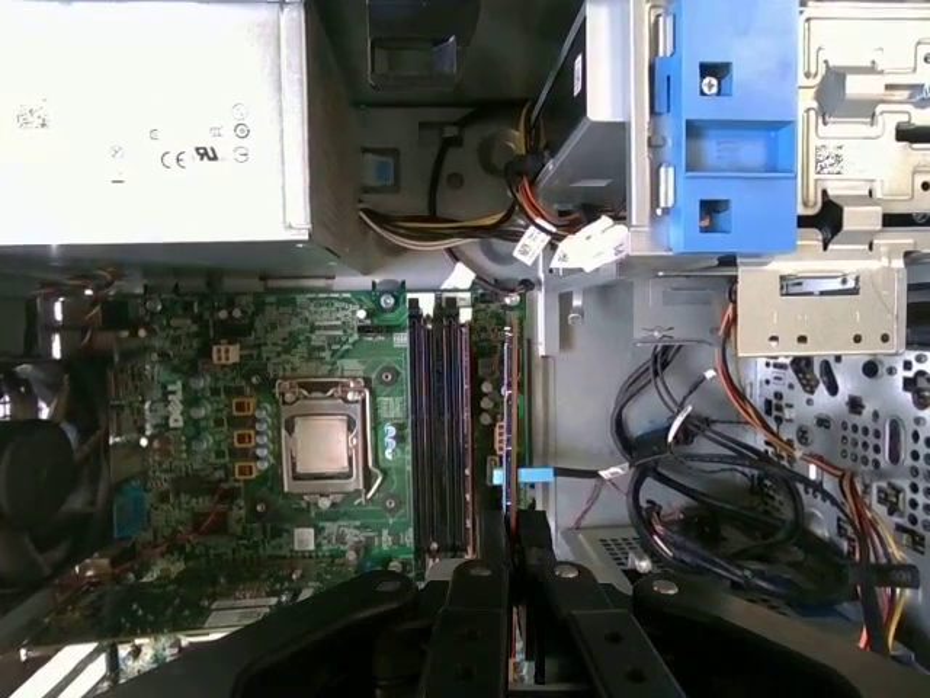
The estimated width of the CPU socket is 4.8 cm.
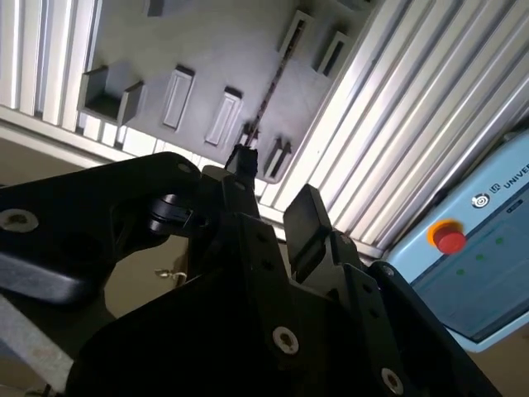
The estimated width of the red button is 2.7 cm.
